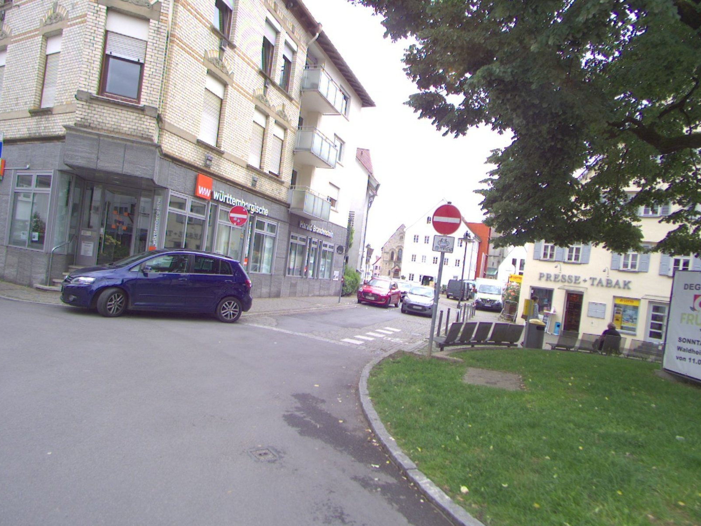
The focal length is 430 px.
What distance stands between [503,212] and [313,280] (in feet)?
48.6

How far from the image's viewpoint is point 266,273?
17.8 m

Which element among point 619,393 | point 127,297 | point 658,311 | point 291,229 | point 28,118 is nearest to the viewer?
point 619,393

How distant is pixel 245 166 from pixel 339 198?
9.73m

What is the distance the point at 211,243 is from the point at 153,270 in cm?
507

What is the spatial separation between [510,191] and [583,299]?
1478cm

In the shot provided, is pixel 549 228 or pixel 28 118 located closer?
pixel 549 228

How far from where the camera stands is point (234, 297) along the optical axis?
10.8 metres

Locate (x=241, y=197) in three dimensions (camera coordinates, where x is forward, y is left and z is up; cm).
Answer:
(1560, 395, 226)

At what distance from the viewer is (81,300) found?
869 centimetres

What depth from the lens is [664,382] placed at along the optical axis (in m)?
7.15

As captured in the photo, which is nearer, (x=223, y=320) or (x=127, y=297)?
(x=127, y=297)

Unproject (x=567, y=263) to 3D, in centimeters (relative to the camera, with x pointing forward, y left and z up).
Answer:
(2303, -1151, -2)

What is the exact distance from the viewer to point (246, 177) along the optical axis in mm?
15946

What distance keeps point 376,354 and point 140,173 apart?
7.24 m

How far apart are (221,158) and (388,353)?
924cm

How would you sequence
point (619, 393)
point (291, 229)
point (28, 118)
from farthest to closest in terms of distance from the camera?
point (291, 229), point (28, 118), point (619, 393)

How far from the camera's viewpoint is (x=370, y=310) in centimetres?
2028

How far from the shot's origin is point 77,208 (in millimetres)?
12644

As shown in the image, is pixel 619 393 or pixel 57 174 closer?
pixel 619 393

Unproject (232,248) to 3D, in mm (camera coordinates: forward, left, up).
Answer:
(16657, 4561, 529)

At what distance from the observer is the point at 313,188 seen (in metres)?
21.7

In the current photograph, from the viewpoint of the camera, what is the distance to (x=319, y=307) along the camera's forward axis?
1750 cm
